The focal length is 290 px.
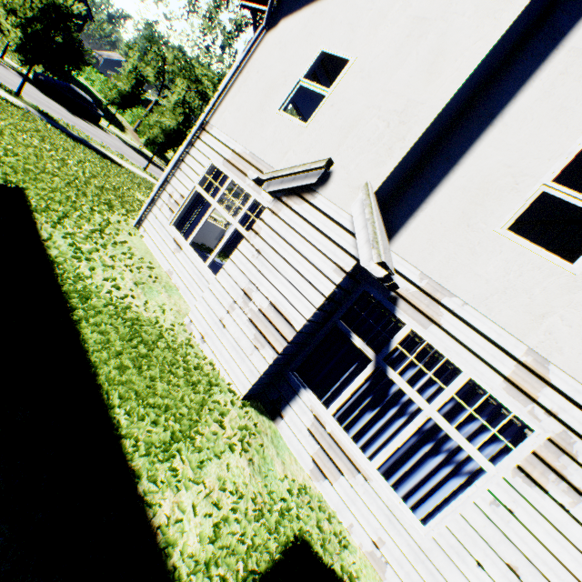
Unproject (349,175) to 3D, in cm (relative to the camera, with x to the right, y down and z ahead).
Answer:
(91, -179, 452)

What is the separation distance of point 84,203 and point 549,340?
9436 millimetres

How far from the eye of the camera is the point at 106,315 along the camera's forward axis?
4223 mm

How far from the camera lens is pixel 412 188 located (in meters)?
4.61

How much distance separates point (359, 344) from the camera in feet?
15.1

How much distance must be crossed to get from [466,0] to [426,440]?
6.33 meters

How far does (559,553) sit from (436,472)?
4.28ft

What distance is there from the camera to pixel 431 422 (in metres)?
4.18

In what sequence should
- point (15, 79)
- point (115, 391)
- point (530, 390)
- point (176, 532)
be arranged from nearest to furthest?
point (176, 532), point (115, 391), point (530, 390), point (15, 79)

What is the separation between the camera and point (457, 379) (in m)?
3.84

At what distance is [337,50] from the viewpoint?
584 centimetres

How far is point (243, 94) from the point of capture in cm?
702

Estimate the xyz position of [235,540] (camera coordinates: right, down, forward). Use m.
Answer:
(-0.52, 2.36, 2.75)

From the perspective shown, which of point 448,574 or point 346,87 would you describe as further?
point 346,87

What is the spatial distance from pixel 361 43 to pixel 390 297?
5021 millimetres

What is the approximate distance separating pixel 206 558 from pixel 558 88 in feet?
22.2

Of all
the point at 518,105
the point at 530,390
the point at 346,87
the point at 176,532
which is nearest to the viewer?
the point at 176,532

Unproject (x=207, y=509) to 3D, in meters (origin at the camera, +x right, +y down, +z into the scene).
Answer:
(-0.84, 2.20, 2.93)

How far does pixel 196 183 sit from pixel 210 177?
0.39 m

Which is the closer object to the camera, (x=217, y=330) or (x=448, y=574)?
(x=448, y=574)

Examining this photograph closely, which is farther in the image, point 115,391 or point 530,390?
point 530,390

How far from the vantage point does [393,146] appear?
168 inches

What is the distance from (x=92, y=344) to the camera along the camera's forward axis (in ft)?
12.0
